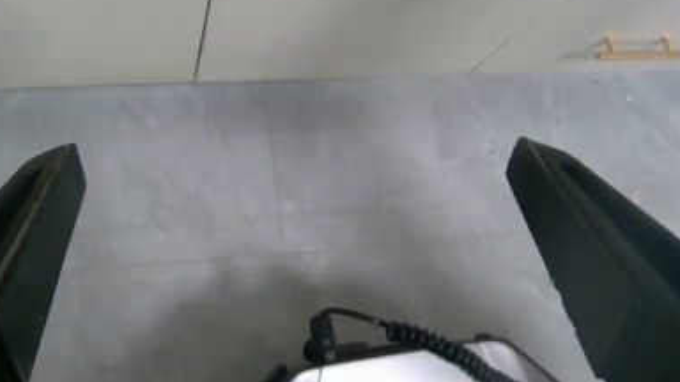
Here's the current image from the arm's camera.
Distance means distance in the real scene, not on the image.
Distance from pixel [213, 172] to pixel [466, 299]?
16.6 inches or so.

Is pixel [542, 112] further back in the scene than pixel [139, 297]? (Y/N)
Y

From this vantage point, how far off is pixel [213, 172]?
That's 32.1 inches.

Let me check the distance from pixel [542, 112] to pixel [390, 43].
Roughly 15.9 inches in a straight line.

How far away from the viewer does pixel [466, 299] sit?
About 35.2 inches from the camera.

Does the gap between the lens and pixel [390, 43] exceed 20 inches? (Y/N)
Y

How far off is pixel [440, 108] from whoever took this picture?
Maybe 37.7 inches.

